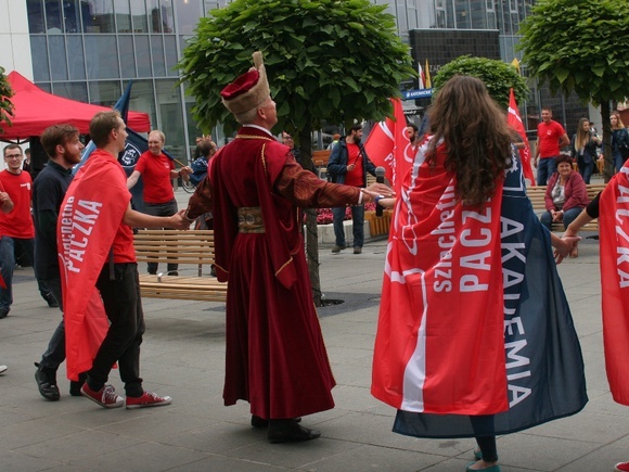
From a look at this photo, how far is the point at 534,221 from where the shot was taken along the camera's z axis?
4.72 m

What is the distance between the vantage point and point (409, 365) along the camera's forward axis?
4.66 m

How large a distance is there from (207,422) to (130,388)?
762 mm

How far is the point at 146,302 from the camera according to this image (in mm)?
11771

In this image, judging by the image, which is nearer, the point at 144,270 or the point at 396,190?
the point at 396,190

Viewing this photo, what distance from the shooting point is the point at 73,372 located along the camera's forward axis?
6.65m

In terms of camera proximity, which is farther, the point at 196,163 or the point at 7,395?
the point at 196,163

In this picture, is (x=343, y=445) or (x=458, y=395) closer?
(x=458, y=395)

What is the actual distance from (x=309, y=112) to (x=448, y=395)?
5.68 m

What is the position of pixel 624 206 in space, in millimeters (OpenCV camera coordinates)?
(1445, -137, 4801)

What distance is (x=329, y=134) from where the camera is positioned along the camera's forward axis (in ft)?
130

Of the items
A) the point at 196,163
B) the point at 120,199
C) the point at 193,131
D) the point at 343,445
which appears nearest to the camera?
the point at 343,445

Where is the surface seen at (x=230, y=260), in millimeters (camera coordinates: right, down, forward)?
(-481, 143, 5942)

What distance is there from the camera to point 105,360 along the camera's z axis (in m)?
6.70

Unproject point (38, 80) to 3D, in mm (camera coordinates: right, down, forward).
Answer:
(-8856, -4978, 33422)

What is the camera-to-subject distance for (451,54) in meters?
47.3

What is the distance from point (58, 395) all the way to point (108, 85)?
29.3 meters

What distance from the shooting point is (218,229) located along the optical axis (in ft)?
19.7

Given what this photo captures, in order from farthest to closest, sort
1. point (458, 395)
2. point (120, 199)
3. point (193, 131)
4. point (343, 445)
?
point (193, 131) > point (120, 199) > point (343, 445) > point (458, 395)

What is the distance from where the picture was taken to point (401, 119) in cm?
1076

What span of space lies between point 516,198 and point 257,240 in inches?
65.4

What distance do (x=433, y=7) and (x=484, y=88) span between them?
43.4 m

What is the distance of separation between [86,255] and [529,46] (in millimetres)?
9729
